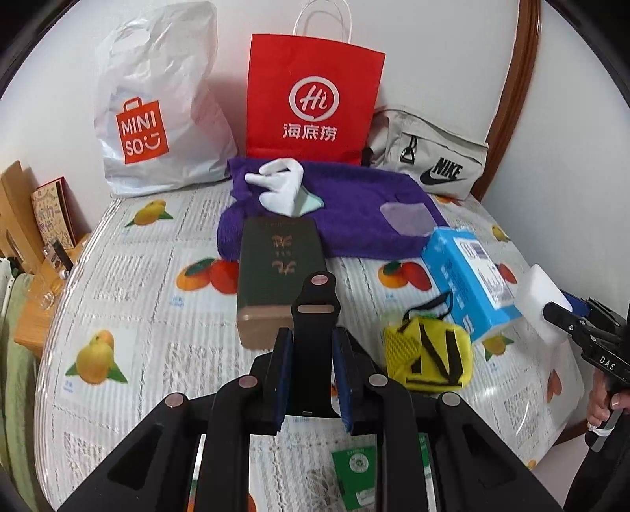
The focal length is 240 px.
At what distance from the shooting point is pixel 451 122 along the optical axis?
500 mm

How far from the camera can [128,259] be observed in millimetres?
254

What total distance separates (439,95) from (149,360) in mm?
780

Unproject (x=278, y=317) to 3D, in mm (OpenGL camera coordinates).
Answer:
(-24, -32, -177)

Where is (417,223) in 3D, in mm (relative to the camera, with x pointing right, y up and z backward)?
(176, 83, -367)

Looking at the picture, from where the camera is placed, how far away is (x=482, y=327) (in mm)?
220

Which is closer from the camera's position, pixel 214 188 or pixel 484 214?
pixel 214 188

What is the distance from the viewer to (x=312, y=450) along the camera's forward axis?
0.162 m

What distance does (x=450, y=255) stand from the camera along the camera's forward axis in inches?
10.68

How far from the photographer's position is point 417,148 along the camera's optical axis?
42.4cm

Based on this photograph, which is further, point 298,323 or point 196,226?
point 196,226

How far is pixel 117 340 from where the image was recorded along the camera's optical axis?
0.612 feet

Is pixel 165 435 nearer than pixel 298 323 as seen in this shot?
Yes

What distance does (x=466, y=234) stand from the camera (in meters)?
0.301

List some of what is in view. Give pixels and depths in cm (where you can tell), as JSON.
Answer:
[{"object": "red paper bag", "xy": [310, 102], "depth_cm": 33.6}, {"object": "block", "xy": [537, 289]}, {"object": "white glove", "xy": [281, 185], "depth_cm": 34.1}, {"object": "green packet", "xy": [354, 464], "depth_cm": 15.6}, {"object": "white Miniso bag", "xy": [158, 110], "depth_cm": 22.4}, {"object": "grey Nike bag", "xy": [429, 157], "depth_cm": 42.9}]

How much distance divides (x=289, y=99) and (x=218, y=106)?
0.394 feet

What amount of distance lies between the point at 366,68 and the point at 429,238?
1.017 feet

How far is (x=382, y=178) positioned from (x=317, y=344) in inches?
16.79
